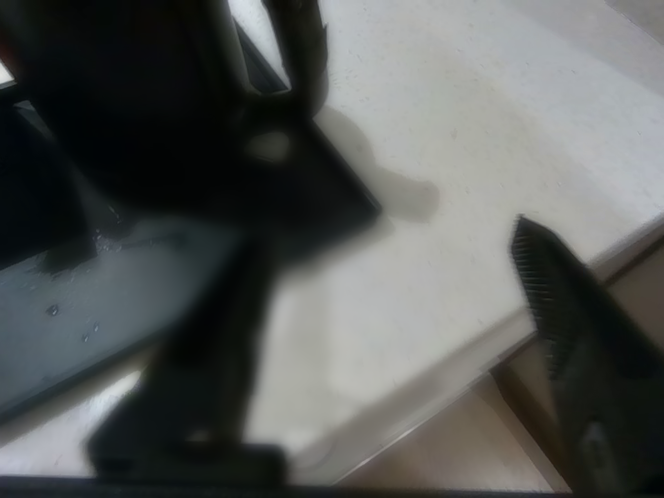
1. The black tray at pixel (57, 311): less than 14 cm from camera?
no
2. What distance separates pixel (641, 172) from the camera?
32 cm
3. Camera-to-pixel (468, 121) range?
35 cm
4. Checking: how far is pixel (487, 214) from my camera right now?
31 cm
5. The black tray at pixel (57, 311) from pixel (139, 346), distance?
6 cm
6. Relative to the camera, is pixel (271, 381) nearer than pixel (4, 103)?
yes
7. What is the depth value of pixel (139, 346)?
26 cm
